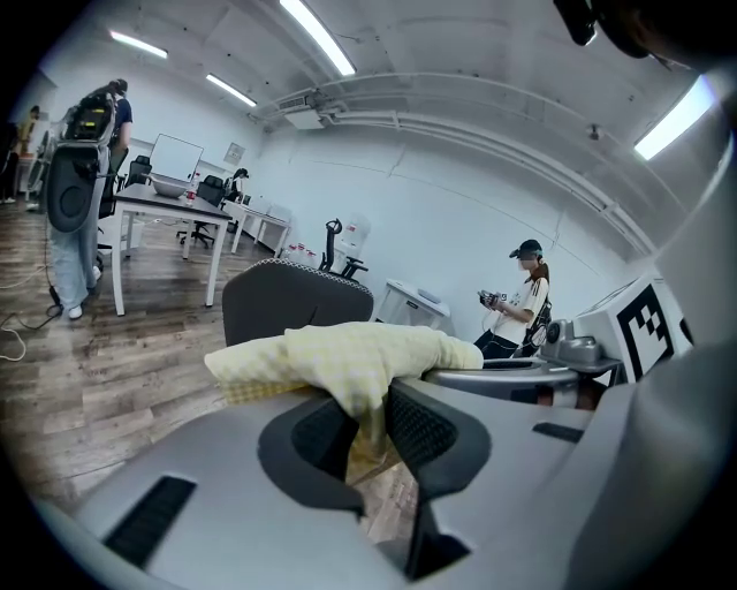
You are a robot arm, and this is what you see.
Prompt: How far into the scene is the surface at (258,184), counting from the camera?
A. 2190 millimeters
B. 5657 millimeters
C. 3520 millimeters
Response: C.

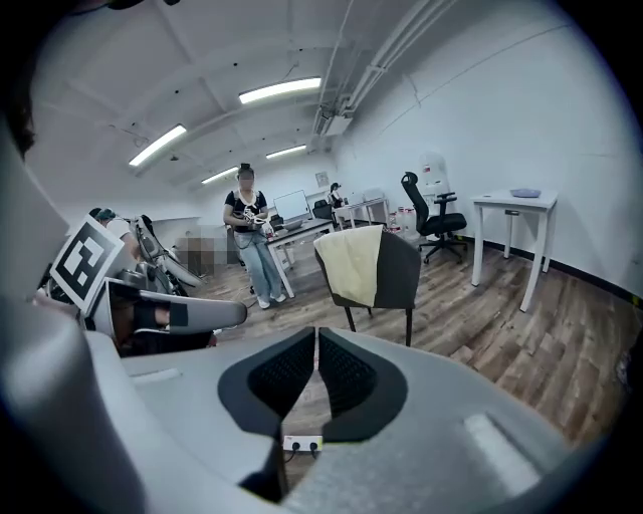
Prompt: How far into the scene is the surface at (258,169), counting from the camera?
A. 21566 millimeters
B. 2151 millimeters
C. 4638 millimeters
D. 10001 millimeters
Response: C.

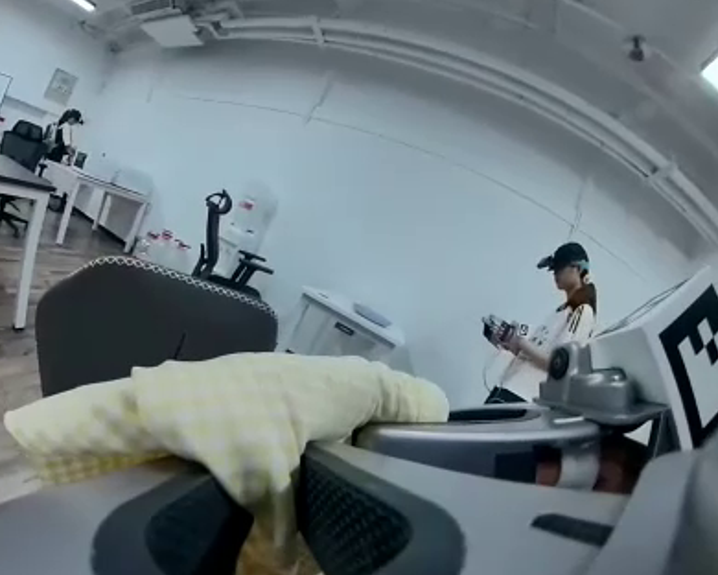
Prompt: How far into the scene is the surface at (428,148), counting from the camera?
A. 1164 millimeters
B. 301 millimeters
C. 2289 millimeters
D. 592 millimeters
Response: C.

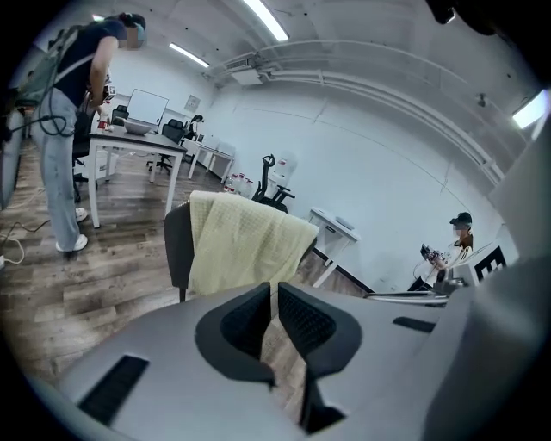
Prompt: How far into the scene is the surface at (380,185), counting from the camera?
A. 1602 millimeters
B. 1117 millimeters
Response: A.

